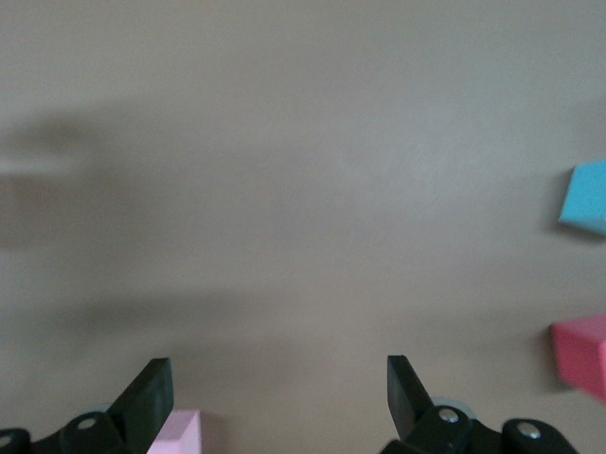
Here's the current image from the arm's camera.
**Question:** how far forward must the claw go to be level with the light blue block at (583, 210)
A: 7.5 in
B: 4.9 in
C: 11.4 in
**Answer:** A

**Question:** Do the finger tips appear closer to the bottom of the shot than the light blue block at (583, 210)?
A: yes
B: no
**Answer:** A

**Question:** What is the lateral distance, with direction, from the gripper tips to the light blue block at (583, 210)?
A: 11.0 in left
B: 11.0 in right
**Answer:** B

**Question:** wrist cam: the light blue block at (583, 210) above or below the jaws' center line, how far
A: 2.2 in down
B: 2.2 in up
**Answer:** B

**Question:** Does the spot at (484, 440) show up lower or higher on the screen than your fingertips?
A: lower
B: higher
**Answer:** A

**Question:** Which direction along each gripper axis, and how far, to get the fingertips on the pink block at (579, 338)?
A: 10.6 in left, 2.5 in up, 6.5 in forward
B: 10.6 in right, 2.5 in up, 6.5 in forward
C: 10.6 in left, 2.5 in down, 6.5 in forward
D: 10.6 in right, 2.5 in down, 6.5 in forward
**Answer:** D

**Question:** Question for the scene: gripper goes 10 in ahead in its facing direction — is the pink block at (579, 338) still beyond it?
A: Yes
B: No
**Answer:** B

